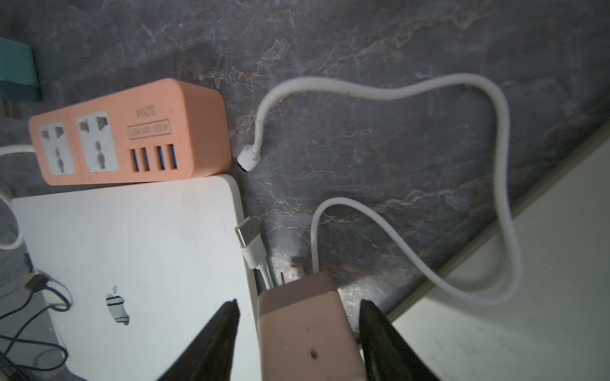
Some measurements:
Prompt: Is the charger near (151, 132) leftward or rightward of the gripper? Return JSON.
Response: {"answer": "left"}

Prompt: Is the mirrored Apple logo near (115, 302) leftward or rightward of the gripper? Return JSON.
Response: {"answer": "left"}

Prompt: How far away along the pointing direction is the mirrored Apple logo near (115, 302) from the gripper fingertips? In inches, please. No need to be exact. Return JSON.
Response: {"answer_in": 3}

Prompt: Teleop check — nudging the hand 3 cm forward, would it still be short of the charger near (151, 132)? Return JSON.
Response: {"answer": true}

